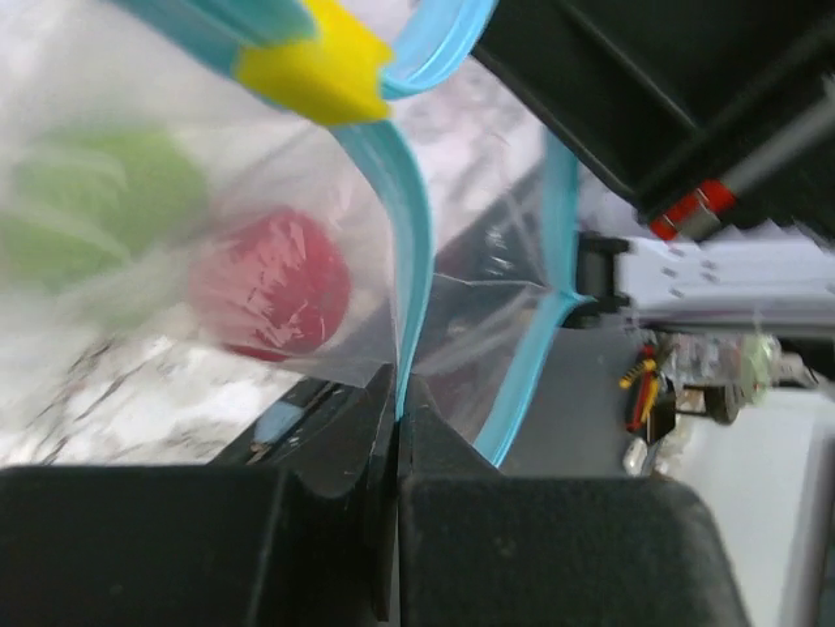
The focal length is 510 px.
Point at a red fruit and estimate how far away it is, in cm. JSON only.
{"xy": [270, 288], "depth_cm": 36.3}
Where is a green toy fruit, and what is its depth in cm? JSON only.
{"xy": [99, 192], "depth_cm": 28.7}
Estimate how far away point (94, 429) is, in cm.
29.1
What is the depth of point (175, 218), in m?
0.316
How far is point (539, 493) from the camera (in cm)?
3.3
